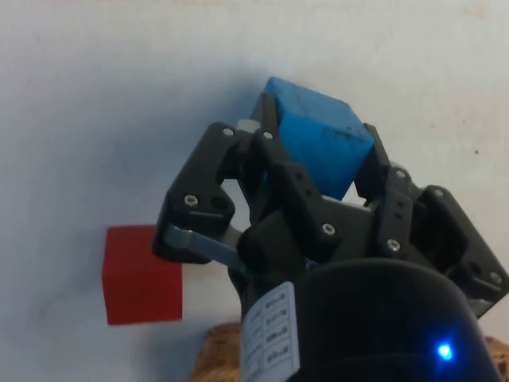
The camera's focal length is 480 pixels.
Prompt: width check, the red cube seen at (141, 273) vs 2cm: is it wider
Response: yes

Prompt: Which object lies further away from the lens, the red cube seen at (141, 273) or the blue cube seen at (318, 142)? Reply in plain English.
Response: The red cube is the more distant one.

